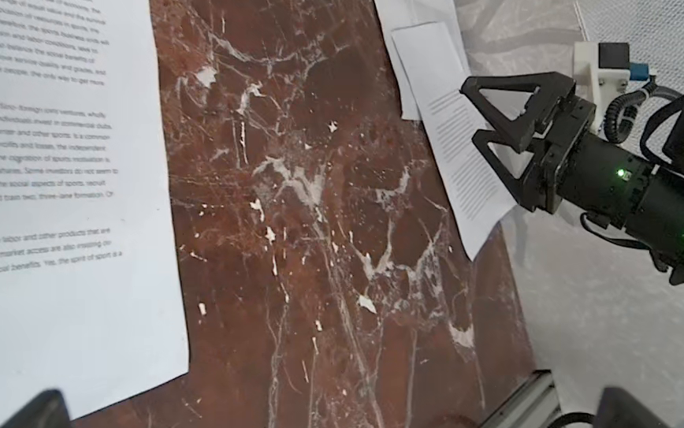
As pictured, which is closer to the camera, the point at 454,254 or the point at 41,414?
the point at 41,414

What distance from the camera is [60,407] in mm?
97

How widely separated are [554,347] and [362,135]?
1.625 feet

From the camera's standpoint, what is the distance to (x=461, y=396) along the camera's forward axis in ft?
2.033

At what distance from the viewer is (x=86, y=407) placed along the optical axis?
0.932ft

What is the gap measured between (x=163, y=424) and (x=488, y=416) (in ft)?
1.462

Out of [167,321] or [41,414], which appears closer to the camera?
[41,414]

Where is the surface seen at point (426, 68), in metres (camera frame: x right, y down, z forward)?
(0.119, -0.196, 0.732)

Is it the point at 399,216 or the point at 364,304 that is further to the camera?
the point at 399,216

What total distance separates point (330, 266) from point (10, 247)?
0.854 feet

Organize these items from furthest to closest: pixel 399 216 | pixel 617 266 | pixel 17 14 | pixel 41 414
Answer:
pixel 617 266, pixel 399 216, pixel 17 14, pixel 41 414

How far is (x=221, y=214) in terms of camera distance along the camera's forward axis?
1.252ft

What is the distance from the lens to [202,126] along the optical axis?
0.381 meters

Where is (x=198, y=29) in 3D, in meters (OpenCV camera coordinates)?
(-0.112, -0.135, 0.392)

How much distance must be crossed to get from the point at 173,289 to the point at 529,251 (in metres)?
0.660

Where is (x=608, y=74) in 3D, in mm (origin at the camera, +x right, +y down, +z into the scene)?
(232, -116, 453)

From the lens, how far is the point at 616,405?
9.4cm

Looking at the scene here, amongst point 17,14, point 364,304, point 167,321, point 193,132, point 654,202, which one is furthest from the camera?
point 364,304

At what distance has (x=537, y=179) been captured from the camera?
0.463 metres

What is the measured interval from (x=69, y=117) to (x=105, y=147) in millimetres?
26

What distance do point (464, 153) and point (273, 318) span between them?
1.528 feet

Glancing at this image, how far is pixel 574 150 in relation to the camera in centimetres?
42.8

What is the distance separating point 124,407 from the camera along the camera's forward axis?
30.6cm
